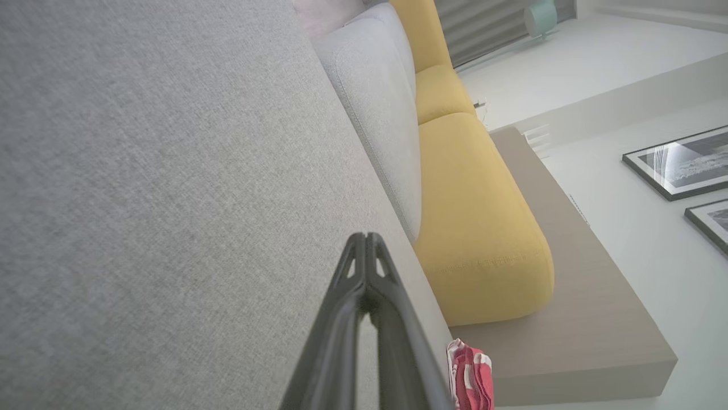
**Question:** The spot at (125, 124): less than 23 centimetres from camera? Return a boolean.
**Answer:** True

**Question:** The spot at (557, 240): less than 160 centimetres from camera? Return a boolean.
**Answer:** True

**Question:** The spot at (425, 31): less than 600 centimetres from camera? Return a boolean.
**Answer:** True

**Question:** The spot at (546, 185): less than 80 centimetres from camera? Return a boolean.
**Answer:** False

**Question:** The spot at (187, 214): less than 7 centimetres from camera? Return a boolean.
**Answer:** False

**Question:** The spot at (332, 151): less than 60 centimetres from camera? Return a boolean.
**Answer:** True

